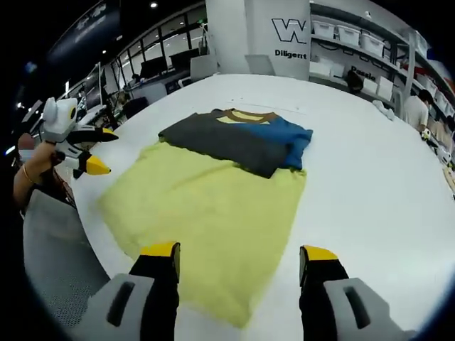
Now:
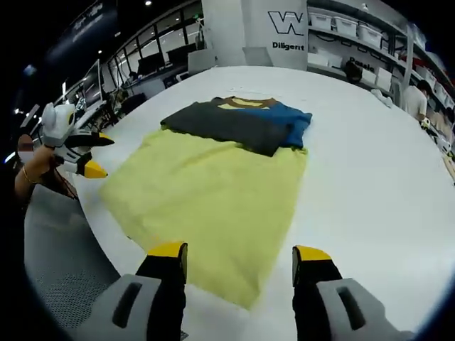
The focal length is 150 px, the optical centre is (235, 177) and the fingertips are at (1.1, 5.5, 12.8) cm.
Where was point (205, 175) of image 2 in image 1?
[202, 196]
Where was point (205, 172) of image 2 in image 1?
[201, 193]
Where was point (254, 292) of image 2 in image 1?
[247, 314]
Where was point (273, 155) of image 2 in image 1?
[271, 176]
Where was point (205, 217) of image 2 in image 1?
[201, 239]
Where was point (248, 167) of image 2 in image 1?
[245, 189]
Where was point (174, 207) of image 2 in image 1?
[170, 227]
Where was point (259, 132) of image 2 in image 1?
[257, 152]
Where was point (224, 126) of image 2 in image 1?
[222, 143]
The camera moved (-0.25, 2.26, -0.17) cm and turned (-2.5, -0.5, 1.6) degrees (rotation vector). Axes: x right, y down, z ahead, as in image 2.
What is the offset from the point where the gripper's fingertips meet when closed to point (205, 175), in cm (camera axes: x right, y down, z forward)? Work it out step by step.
Match in image 1: (202, 196)
Lens distortion: small
Corrected for the turn = (202, 196) rotated by (2.5, 0.5, -1.6) degrees = (204, 190)
Shift in y = 190 − 175 = 15 px
Pixels from centre = 190 − 177 = 13 px
Depth = (focal length × move down − pixels from centre × move ahead) / shift = (150 × 2.26 − 13 × (-0.17)) / 15 = (339 − (-2.21)) / 15 = 341.21 / 15 = 22.7 cm
Right of the camera = (x − centre x) × depth / focal length = (205 − 235) × 22.7 / 150 = -4.5 cm
Down from the camera = (y − centre y) × depth / focal length = (175 − 177) × 22.7 / 150 = -0.3 cm
Offset = (right, down, depth) − fingertips = (-4.5, -0.3, 22.7) − (1.1, 5.5, 12.8) = (-5.6, -5.8, 9.9) cm
Between the fingers? no
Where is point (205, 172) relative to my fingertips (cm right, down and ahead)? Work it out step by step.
Match in image 1: (201, 193)
Lens distortion: small
Corrected for the turn = (201, 193) rotated by (2.5, 0.5, -1.6) degrees = (203, 187)
Shift in y = 187 − 172 = 15 px
Pixels from centre = 187 − 177 = 10 px
Depth = (focal length × move down − pixels from centre × move ahead) / shift = (150 × 2.26 − 10 × (-0.17)) / 15 = (339 − (-1.7)) / 15 = 340.7 / 15 = 22.7 cm
Right of the camera ≈ -4.7 cm
Down from the camera ≈ -0.8 cm
Offset = (right, down, depth) − fingertips = (-4.7, -0.8, 22.7) − (1.1, 5.5, 12.8) = (-5.8, -6.3, 9.9) cm
Between the fingers? no
